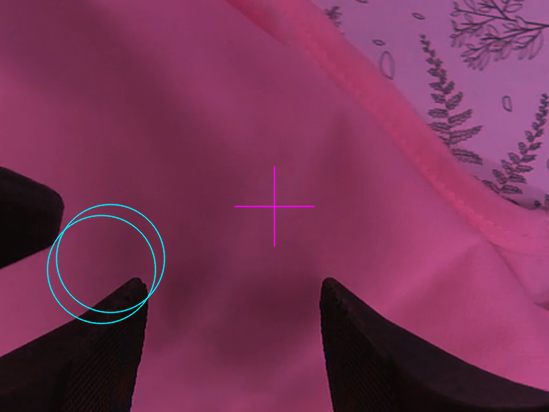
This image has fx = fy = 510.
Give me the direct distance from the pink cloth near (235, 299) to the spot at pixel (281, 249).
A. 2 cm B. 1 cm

A.

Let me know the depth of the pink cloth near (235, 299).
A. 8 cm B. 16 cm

B.

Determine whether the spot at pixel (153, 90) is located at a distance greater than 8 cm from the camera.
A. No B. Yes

B.

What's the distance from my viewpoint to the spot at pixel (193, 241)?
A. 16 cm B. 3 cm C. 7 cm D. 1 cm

A.

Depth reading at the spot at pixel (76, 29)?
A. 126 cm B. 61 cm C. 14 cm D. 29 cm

C.

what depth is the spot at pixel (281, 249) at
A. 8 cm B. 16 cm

B.

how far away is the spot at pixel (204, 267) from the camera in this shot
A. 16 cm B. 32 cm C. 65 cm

A.

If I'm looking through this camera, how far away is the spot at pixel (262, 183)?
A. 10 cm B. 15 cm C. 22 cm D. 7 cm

B.

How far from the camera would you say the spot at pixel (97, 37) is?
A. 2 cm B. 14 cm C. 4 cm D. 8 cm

B.

